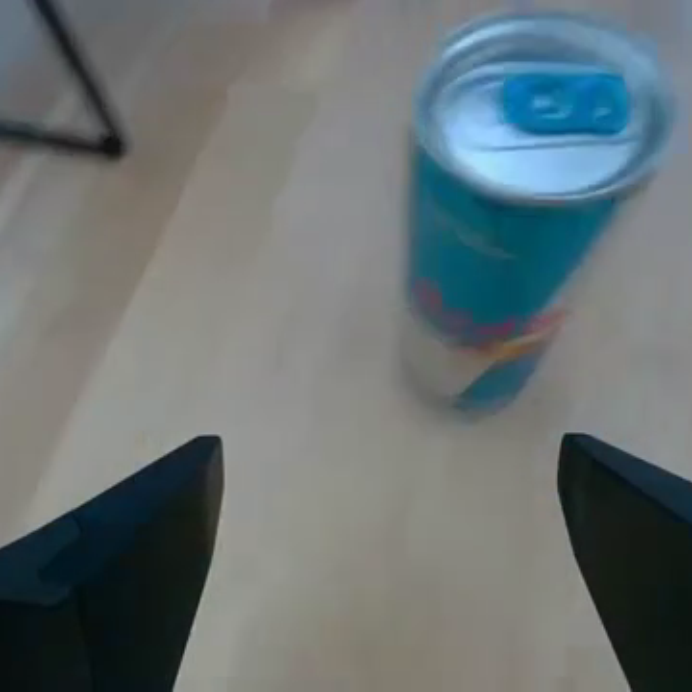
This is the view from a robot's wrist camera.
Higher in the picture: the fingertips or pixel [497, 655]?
the fingertips
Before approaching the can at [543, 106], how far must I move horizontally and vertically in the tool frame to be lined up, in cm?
3.5 centimetres to the right; 6.0 centimetres up
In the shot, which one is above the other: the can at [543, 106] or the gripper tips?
the can at [543, 106]
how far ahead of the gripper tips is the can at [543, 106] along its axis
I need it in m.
0.043 metres
